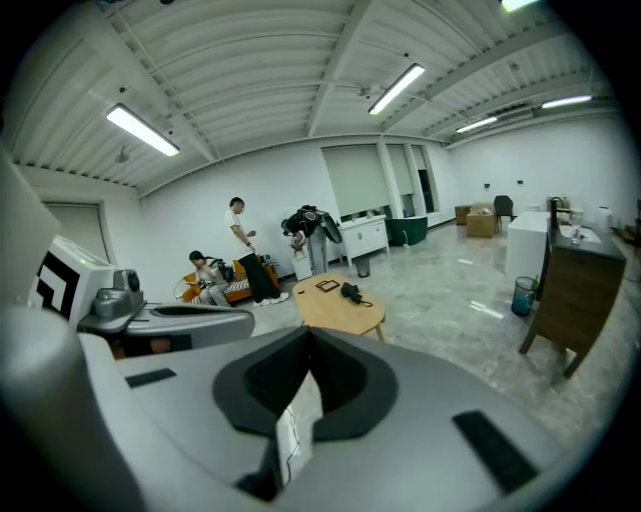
measured depth of point x=432, y=268: 1.8 m
extra camera distance point x=354, y=252 compared to point x=366, y=311: 1.9 m
point x=253, y=288 depth from viewpoint: 2.2 m
point x=311, y=240 depth from viewpoint: 2.1 m
3D distance between point x=253, y=288 and point x=317, y=301: 1.4 m
direct distance point x=432, y=268–point x=354, y=252: 1.3 m
camera depth of point x=189, y=163: 2.0 m
